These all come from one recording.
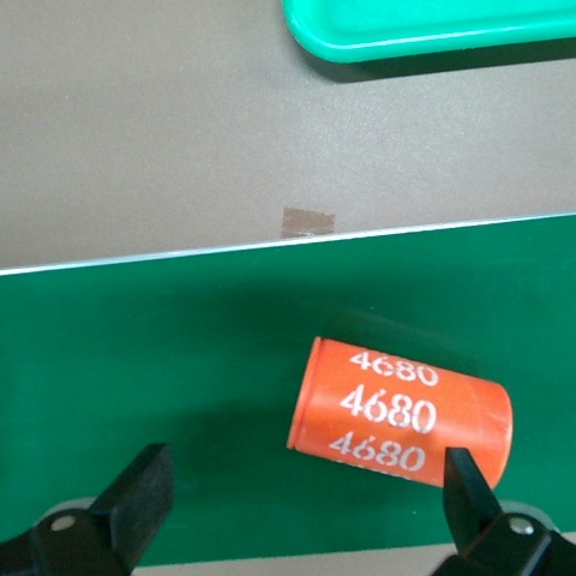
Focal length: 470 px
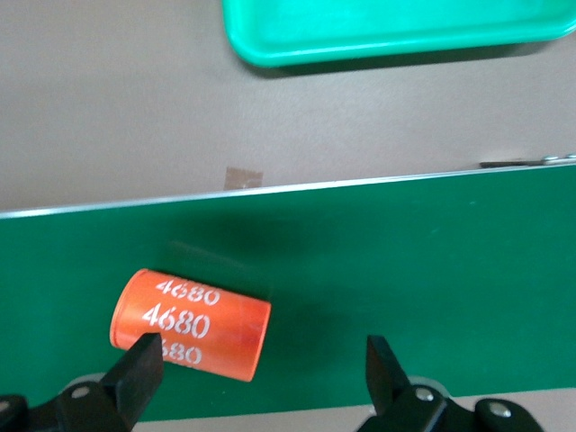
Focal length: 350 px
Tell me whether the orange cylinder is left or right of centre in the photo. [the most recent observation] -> Left
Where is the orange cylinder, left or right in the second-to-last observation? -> Right
